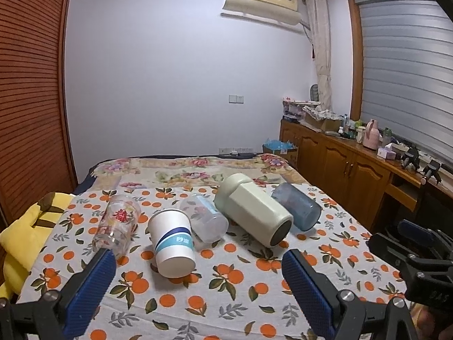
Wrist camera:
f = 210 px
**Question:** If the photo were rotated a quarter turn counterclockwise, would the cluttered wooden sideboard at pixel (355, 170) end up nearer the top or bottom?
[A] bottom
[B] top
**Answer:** B

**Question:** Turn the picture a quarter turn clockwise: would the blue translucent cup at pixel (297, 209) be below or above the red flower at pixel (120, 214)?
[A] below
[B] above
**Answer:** A

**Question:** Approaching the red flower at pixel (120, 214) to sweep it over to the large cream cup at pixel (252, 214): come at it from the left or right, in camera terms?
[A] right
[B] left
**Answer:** B

